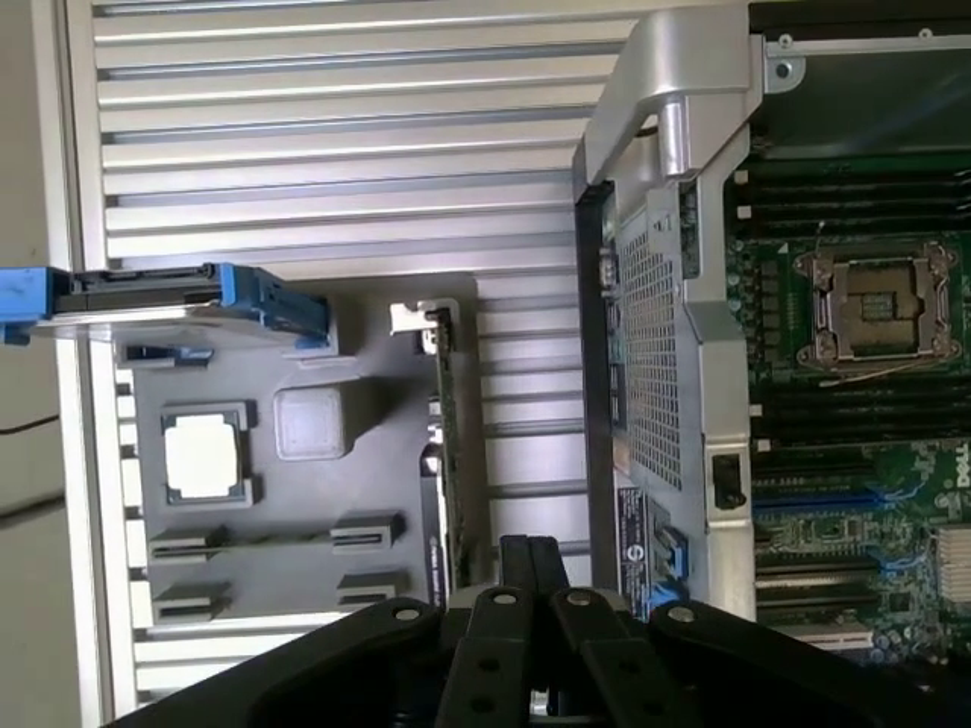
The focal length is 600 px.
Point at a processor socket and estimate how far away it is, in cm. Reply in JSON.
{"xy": [882, 310], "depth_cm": 35.7}
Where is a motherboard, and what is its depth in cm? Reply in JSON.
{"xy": [847, 276], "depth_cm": 35.6}
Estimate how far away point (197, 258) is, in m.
0.379
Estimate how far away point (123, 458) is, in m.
0.380
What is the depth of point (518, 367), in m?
0.380
